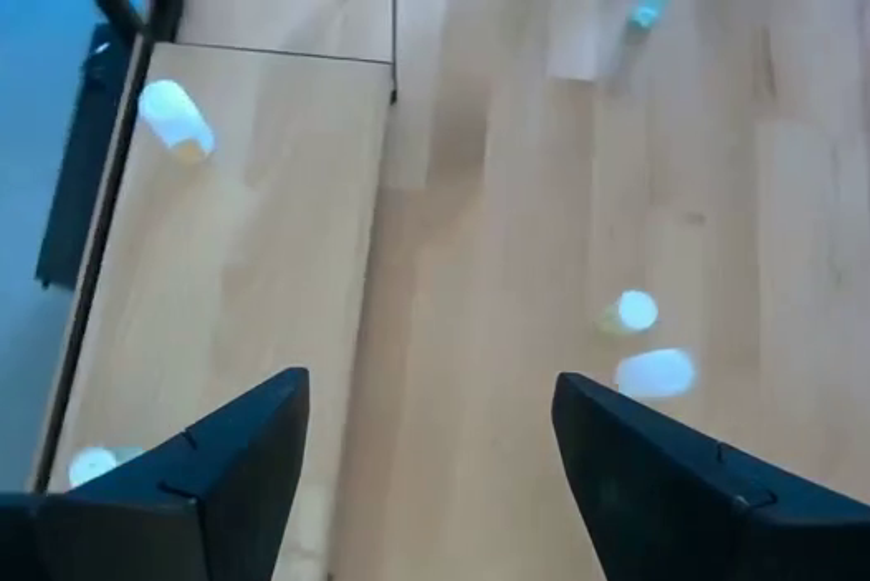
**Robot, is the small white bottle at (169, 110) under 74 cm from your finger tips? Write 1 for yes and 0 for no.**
1

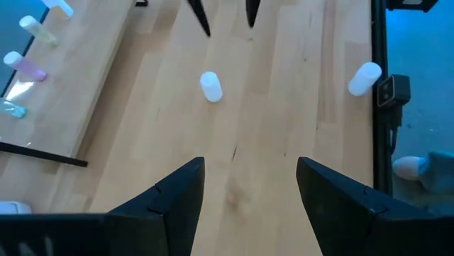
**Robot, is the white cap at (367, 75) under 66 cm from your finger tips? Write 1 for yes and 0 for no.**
1

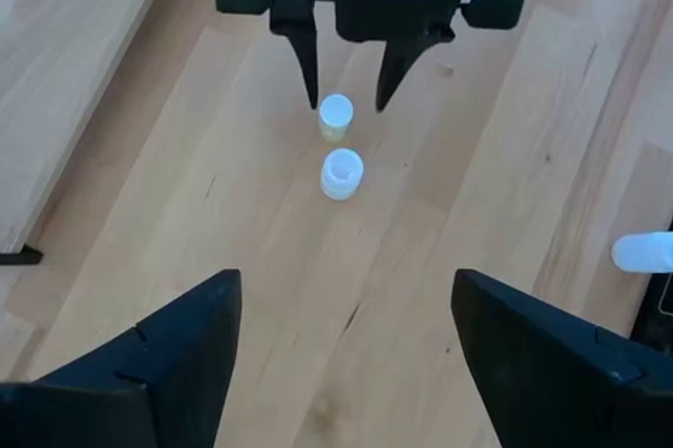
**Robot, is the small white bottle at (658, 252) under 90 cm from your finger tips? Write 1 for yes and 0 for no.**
1

